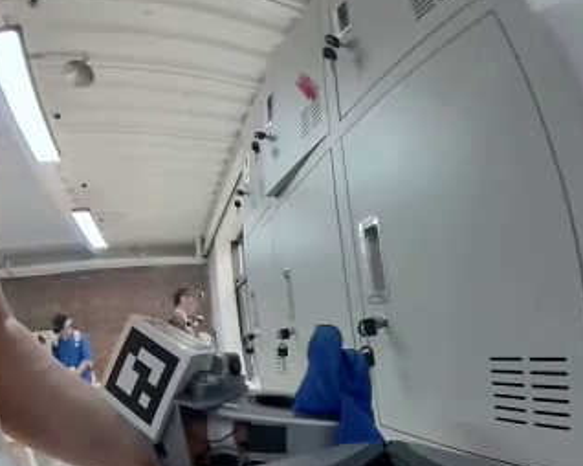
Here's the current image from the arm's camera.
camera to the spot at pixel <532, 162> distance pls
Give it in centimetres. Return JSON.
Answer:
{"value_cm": 15.8}
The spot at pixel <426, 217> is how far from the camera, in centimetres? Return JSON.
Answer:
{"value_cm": 25.5}
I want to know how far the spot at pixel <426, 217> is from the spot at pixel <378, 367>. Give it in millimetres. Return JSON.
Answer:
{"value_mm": 192}
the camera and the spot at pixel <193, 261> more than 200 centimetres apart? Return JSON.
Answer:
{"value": true}
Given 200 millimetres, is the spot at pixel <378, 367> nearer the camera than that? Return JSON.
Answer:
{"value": false}
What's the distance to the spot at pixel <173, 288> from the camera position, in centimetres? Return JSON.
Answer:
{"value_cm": 467.9}
